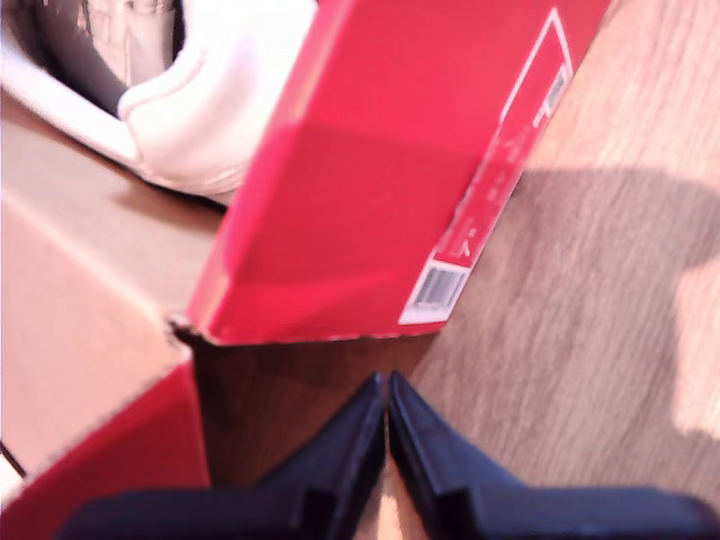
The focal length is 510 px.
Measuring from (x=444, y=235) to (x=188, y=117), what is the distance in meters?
0.066

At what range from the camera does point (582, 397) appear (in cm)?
15.5

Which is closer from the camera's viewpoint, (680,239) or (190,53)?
(190,53)

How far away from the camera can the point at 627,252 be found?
15.2 centimetres

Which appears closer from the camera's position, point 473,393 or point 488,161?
point 488,161

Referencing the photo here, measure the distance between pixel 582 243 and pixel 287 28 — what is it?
10.4 centimetres

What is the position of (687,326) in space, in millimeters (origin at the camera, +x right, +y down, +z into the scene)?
(88, 13, 143)

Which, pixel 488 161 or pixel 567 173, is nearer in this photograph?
pixel 488 161

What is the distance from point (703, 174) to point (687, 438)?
0.074 m

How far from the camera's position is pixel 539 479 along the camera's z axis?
6.28 inches

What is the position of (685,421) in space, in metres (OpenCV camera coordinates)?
(0.087, 0.039, 0.142)

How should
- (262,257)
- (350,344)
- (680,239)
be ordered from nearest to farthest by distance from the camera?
(262,257)
(680,239)
(350,344)

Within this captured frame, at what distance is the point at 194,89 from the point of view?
0.371ft

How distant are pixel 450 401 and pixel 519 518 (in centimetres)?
12.3

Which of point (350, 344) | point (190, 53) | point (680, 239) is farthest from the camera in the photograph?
point (350, 344)

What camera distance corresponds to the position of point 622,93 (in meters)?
0.154

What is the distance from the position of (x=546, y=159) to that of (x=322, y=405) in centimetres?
12.1

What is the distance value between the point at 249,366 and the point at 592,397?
134mm

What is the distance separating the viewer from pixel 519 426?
0.535 feet

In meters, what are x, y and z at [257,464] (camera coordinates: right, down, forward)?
(-0.048, 0.076, 0.211)

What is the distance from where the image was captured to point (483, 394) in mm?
169

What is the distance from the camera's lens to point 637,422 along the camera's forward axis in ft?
0.485

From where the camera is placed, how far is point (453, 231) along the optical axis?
0.128 meters
